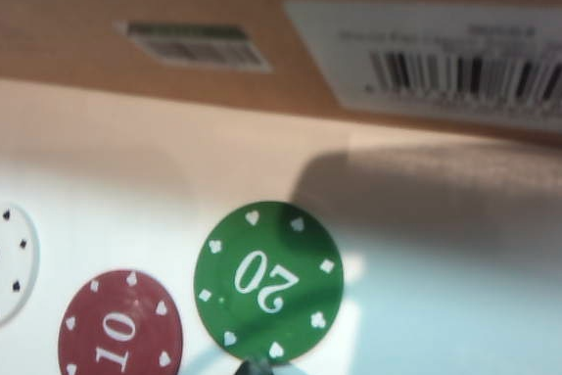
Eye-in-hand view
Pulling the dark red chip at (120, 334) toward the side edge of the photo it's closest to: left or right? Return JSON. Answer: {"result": "left"}
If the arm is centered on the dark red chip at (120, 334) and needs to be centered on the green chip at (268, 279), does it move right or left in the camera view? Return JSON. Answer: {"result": "right"}
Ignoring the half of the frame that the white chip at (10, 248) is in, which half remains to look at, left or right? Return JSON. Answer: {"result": "right"}
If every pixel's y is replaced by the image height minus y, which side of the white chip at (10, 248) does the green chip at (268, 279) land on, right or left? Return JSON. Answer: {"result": "right"}
